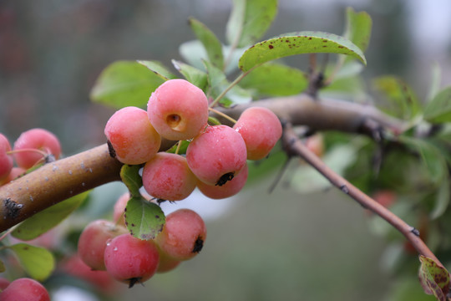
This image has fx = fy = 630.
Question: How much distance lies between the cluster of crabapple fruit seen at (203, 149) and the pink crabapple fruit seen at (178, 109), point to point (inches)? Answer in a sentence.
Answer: The vector from the cluster of crabapple fruit seen at (203, 149) to the pink crabapple fruit seen at (178, 109) has a length of 0.8 in.

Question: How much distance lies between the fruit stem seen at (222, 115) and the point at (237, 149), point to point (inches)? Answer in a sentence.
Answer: The vector from the fruit stem seen at (222, 115) to the point at (237, 149) has a length of 1.3 in.

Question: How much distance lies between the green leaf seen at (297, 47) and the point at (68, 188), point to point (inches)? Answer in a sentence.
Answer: The vector from the green leaf seen at (297, 47) to the point at (68, 188) has a length of 4.5 in.

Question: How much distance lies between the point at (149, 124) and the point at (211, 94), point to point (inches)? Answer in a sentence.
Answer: The vector from the point at (149, 124) to the point at (211, 94) has a length of 1.8 in.

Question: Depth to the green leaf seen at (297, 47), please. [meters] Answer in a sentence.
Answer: From the lens, the green leaf seen at (297, 47) is about 0.275 m away.

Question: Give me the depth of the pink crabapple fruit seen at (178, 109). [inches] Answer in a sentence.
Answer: Measured from the camera, the pink crabapple fruit seen at (178, 109) is 9.7 in away.

